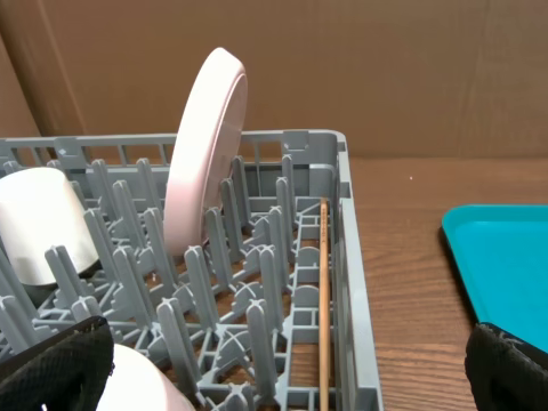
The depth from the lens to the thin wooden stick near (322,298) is 29.4 centimeters.
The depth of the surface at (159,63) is 60.5 centimeters.
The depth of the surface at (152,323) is 30.5 centimeters.
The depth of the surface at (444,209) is 45.1 centimeters.
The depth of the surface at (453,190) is 49.2 centimeters.
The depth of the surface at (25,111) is 70.3 centimeters.
